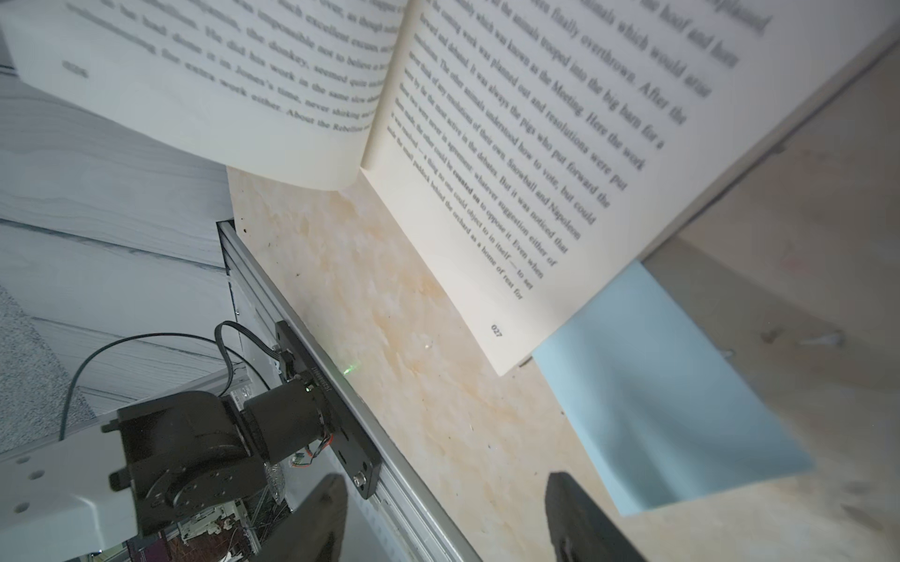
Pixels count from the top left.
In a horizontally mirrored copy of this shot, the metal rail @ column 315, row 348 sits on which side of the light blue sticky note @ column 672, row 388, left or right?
right
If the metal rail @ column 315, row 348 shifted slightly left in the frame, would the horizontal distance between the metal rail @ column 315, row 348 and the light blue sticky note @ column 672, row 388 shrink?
no
